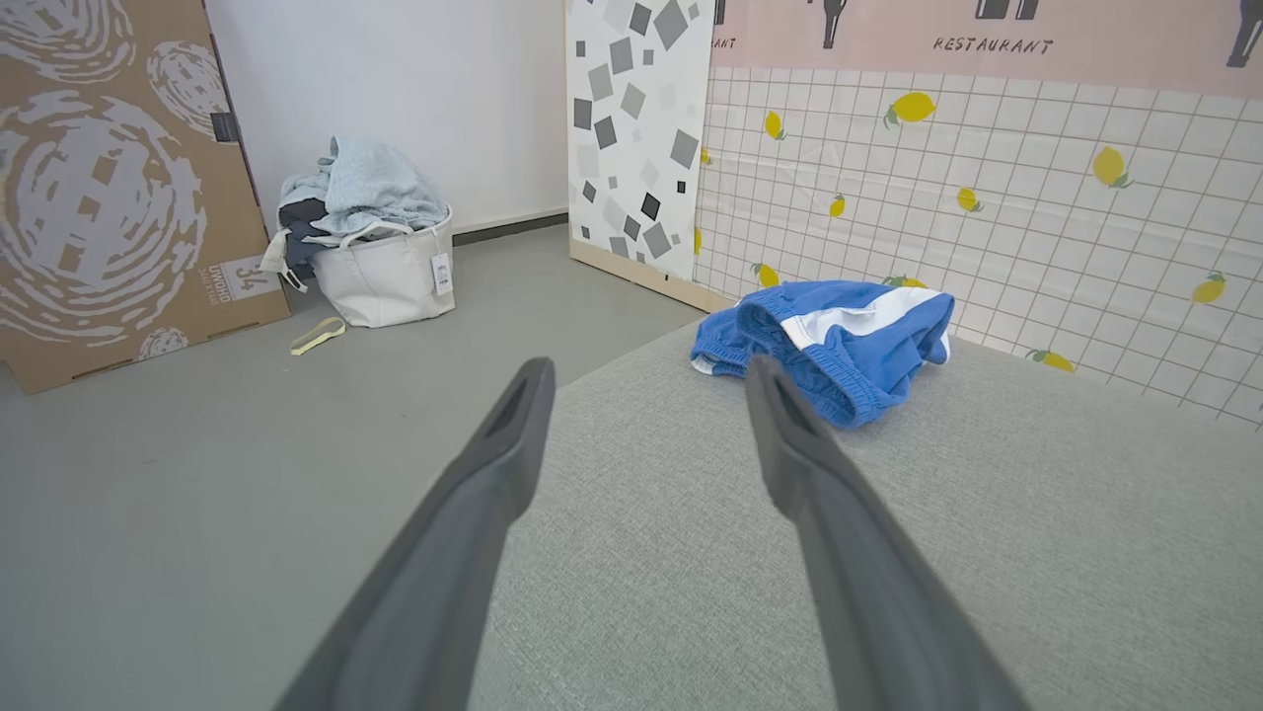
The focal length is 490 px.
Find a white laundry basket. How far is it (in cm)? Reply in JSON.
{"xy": [375, 275], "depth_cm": 124.8}
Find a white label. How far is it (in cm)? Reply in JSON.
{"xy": [440, 265], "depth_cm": 133.2}
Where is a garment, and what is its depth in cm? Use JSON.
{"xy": [853, 334], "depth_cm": 38.6}
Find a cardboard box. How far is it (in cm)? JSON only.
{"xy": [133, 235], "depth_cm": 106.7}
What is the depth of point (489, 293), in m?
1.524
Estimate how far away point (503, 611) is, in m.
0.253
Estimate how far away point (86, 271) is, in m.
1.032
